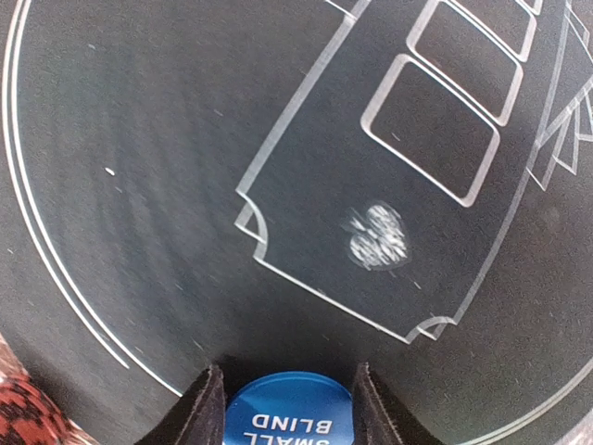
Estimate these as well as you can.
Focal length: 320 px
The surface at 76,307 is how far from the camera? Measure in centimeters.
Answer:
9 cm
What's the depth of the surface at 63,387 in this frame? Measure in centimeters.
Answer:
9 cm
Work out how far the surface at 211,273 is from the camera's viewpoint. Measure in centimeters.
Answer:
9 cm
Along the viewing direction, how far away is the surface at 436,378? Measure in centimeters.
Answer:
10 cm
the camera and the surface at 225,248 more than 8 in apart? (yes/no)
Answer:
no
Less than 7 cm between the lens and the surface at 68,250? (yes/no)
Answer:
no
